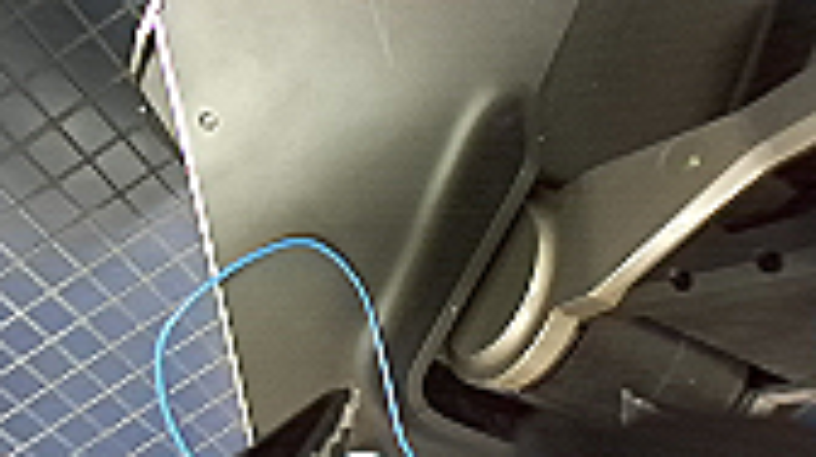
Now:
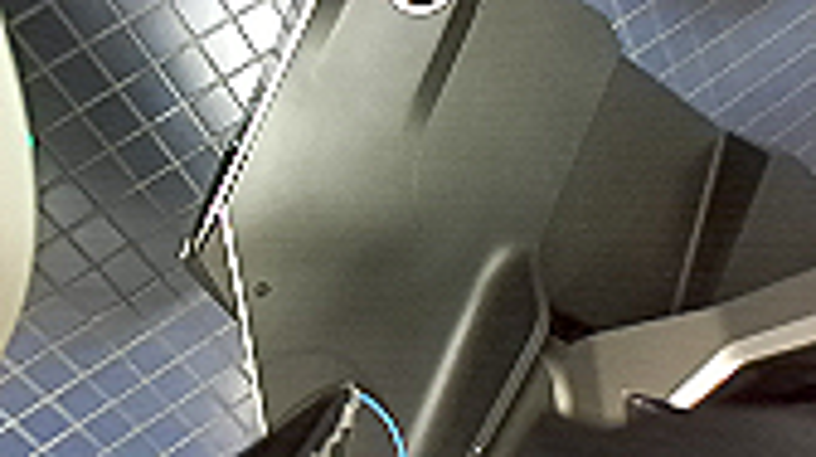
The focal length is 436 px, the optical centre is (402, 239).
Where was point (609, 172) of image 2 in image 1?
[630, 21]
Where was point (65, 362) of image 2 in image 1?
[66, 257]
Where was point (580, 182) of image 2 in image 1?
[593, 30]
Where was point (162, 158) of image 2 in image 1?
hidden
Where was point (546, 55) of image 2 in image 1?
out of view
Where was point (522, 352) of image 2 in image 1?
[504, 199]
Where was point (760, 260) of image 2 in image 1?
hidden
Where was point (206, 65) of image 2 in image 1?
out of view
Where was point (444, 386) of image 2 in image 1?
[420, 246]
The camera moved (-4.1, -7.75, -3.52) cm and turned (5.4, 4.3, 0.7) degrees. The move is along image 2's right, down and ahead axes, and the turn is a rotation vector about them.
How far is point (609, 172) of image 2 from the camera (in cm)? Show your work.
In image 1: (630, 21)
Lens distortion: small
Without the rotation = (630, 21) rotated by (-5.4, -4.3, -0.7) degrees = (580, 74)
Parallax in y = 74 - 172 = -98 px
Pixels from centre = 74 - 239 = -165 px
Depth = (focal length * move down - pixels from centre * move ahead) / parallax = (436 * (-7.75) - (-165) * (-3.52)) / (-98) = (-3379 - 580.8) / (-98) = -3959.8 / (-98) = 40.4 cm
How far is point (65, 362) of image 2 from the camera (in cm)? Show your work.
In image 1: (66, 257)
Lens distortion: small
Without the rotation = (66, 257) rotated by (-5.4, -4.3, -0.7) degrees = (8, 306)
Parallax in x = 8 - 65 = -57 px
Pixels from centre = 8 - 402 = -394 px
Depth = (focal length * move right - pixels from centre * move ahead) / parallax = (436 * (-4.1) - (-394) * (-3.52)) / (-57) = (-1787.6 - 1386.88) / (-57) = -3174.48 / (-57) = 55.7 cm
